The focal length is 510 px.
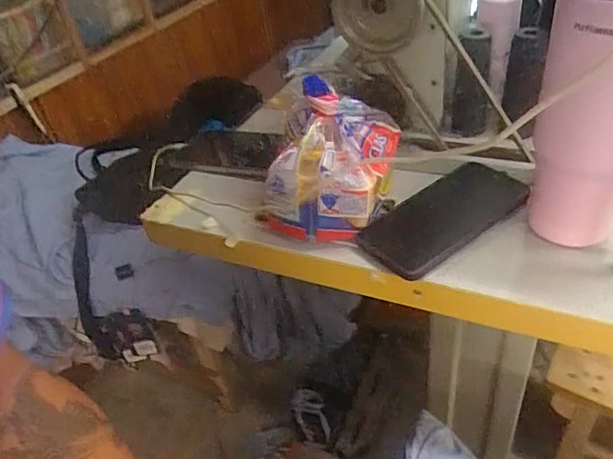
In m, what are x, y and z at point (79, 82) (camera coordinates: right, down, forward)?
(-0.471, -0.308, 1.102)

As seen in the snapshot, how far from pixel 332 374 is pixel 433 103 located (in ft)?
2.595

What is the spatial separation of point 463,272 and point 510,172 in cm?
14.9

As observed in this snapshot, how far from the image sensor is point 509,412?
61.2 cm

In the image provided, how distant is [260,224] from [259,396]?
0.786 m

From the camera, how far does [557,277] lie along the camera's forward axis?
0.418m

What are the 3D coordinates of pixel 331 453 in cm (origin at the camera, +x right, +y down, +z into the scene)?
(5.1, 44.9, 102.6)

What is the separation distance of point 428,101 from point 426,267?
0.837 ft

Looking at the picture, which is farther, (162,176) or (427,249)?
(162,176)

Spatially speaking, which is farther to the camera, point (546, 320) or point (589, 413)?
point (589, 413)

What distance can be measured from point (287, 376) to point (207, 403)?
0.617 feet

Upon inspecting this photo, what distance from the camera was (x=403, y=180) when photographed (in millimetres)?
537

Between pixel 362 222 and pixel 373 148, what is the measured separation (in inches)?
2.67

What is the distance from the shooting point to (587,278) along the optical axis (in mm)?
410

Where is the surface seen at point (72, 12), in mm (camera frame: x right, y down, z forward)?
(-489, -456, 1110)

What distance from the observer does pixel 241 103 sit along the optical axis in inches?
43.77

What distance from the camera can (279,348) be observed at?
1009mm

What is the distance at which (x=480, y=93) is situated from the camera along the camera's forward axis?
0.593 metres

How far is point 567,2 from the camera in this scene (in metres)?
0.327

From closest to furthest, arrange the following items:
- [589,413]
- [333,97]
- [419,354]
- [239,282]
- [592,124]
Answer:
[592,124] → [333,97] → [589,413] → [239,282] → [419,354]

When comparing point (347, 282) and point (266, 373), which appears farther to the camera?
point (266, 373)

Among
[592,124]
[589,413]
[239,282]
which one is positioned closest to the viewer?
[592,124]

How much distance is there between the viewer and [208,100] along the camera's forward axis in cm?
115.9
